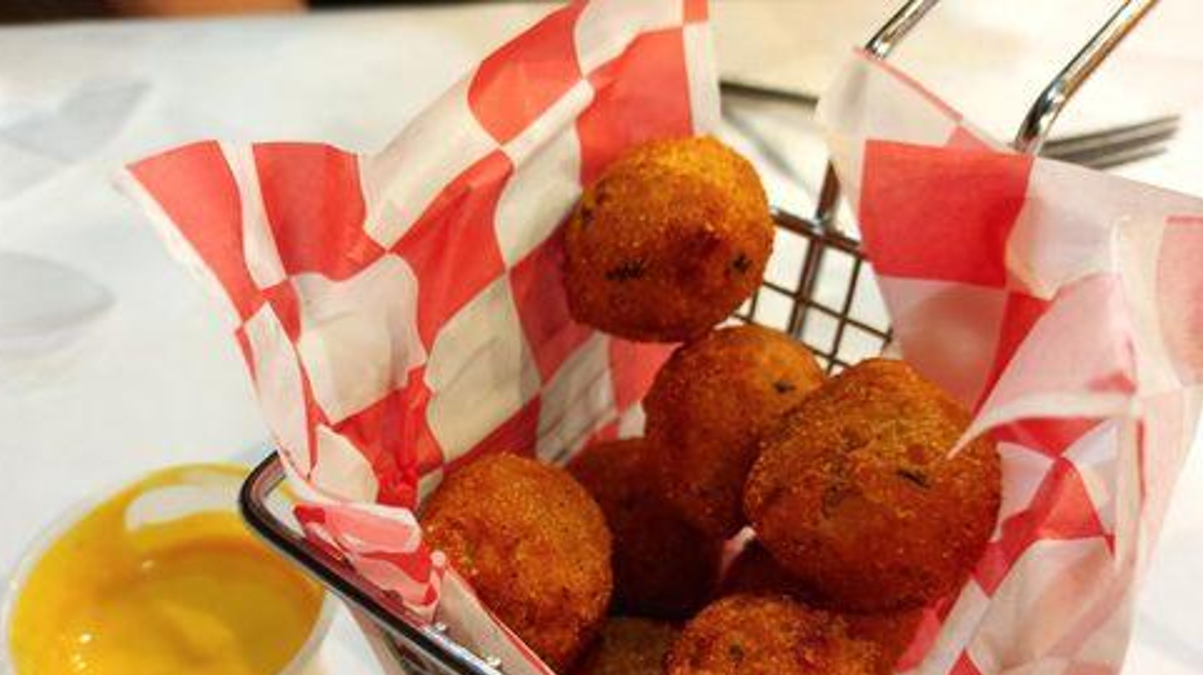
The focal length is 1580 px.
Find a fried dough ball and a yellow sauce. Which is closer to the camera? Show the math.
Fried dough ball: pixel (874, 491), depth: about 28.4 cm
Yellow sauce: pixel (156, 618), depth: about 33.4 cm
Compare the depths: 28.4 < 33.4
Closer to the camera: fried dough ball
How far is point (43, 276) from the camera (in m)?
0.445
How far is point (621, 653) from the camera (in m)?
0.309
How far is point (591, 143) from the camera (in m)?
0.327
